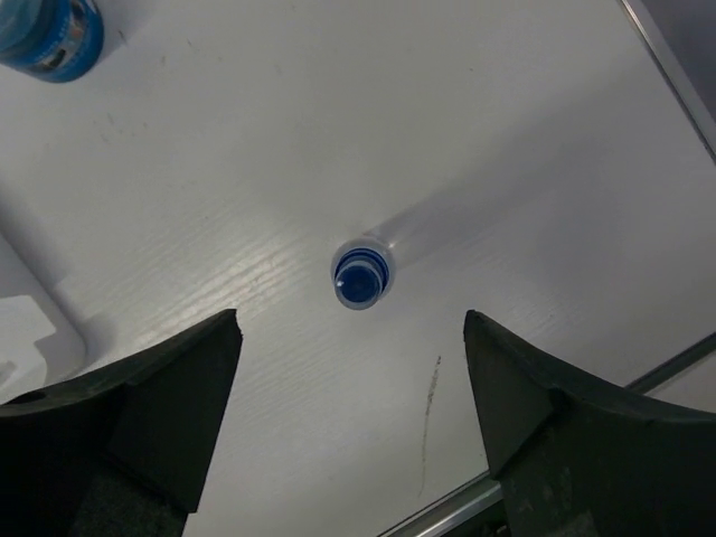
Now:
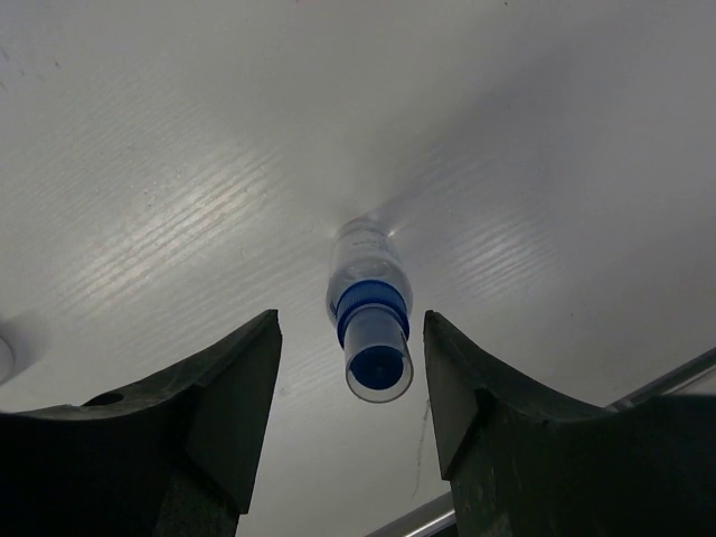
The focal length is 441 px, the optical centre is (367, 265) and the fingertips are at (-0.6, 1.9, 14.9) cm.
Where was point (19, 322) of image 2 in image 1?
[93, 323]
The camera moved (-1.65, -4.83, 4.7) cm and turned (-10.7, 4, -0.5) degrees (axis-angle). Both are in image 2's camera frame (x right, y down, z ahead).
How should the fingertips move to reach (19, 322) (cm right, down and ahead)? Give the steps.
Match in image 1: (93, 323)
Lens distortion: small
With the camera's turn undone = (93, 323) rotated by (10.7, -4, 0.5) degrees = (50, 238)
Parallax in y = 238 - 322 = -84 px
Pixels from centre = 238 - 265 = -27 px
Depth = (focal length × move down - pixels from centre × move ahead) / parallax = (441 × (-4.83) - (-27) × 4.7) / (-84) = (-2130.03 - (-126.9)) / (-84) = -2003.13 / (-84) = 23.8 cm
Right of the camera ≈ -19.1 cm
Down from the camera ≈ 3.2 cm
Offset = (right, down, depth) - fingertips = (-19.1, 3.2, 23.8) - (-0.6, 1.9, 14.9) = (-18.5, 1.3, 8.9) cm
Between the fingers? no
